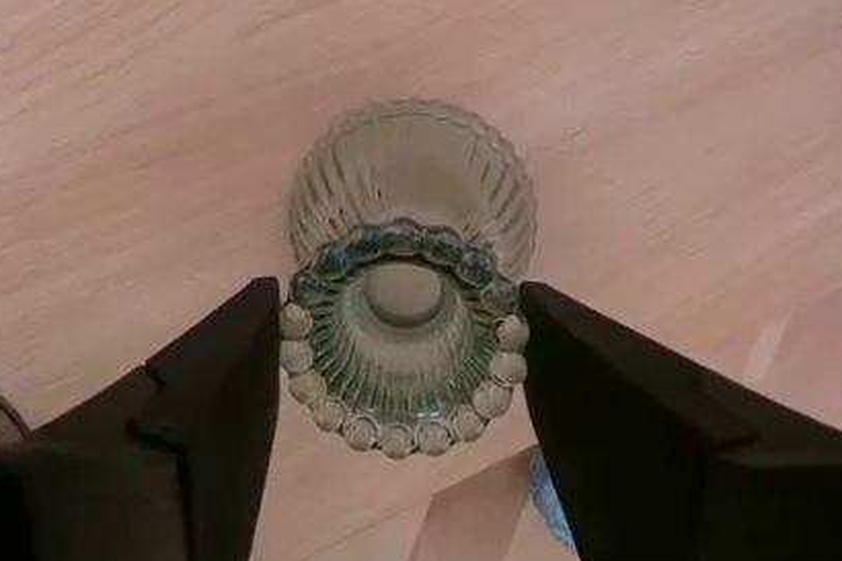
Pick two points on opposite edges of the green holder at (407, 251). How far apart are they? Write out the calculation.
Real span ≈ 3.4 cm
Opposite edges: (296, 269), (517, 287)
Apparent span = √((517 - 296)² + (287 - 269)²) = 222 px
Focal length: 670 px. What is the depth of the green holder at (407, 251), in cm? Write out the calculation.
Depth = focal length · real span / apparent span = 670 · 3.4 / 222 = 10.3 cm
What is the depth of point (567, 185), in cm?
19.3
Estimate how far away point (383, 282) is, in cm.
11.3
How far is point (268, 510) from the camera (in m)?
0.201
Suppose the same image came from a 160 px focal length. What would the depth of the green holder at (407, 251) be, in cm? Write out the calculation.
Depth = focal length · real span / apparent span = 160 · 3.4 / 222 = 2.5 cm
